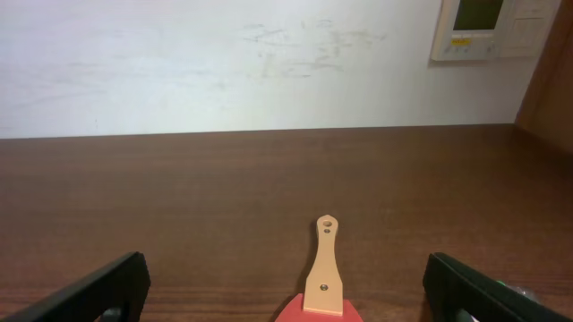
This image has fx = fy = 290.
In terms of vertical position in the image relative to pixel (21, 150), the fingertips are further down.
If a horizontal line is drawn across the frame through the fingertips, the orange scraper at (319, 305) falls below it.
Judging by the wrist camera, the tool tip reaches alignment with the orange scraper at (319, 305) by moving down.
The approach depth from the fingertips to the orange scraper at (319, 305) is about 10.6 centimetres.
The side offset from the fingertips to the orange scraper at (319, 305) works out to 3.0 centimetres right.
